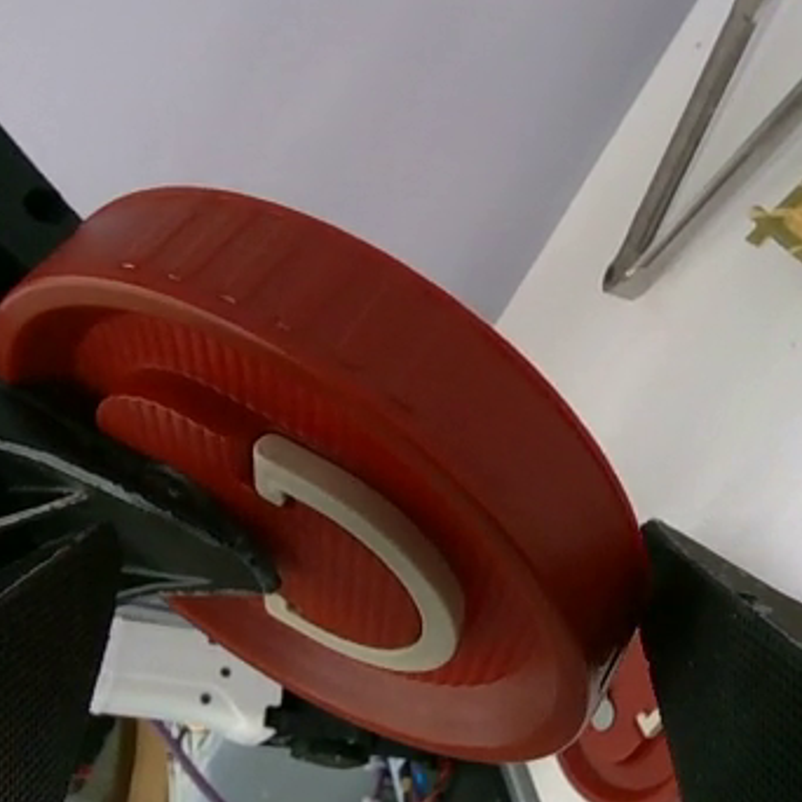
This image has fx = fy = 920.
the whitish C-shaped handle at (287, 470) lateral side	Left.
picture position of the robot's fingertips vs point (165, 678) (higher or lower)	Higher.
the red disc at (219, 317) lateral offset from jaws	0.017 metres to the left.
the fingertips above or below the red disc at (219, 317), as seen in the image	Below.
